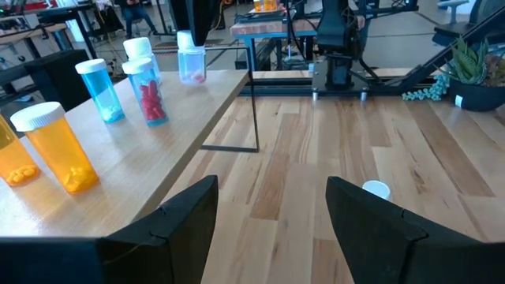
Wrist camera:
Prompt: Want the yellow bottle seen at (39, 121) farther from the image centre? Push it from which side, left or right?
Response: right

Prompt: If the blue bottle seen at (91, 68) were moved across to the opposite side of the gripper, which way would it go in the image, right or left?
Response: right

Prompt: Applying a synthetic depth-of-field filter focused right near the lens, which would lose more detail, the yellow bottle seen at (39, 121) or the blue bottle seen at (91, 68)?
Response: the blue bottle

